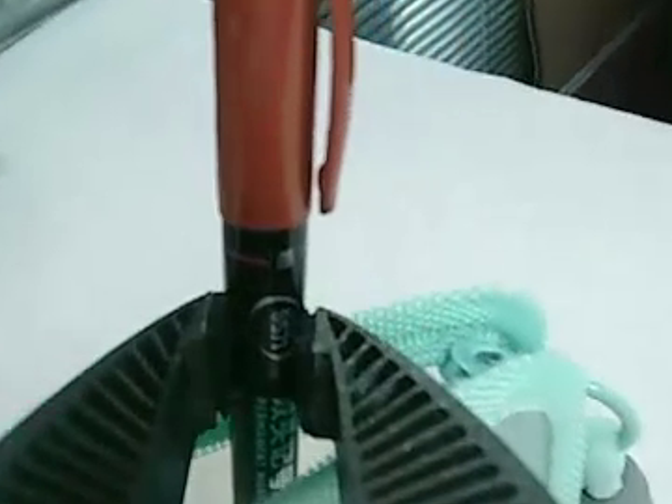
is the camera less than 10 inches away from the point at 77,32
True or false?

false

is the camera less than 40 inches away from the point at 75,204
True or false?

true

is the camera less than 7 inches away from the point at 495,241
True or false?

false

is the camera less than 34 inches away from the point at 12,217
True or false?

true

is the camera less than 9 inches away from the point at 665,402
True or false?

false

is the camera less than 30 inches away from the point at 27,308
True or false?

true

